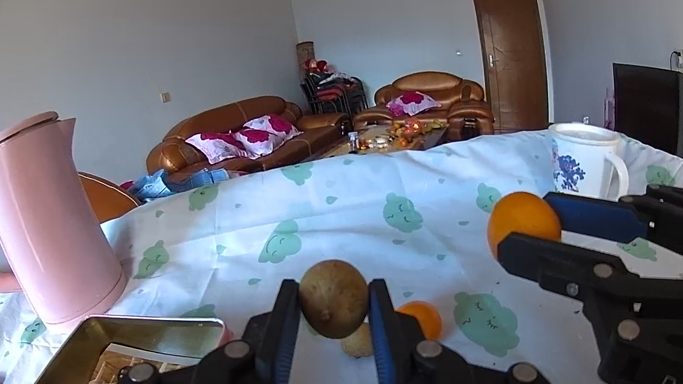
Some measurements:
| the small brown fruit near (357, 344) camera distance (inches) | 7.5 |
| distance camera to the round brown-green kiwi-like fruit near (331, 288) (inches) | 4.2 |
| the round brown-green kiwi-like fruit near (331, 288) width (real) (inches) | 0.9 |
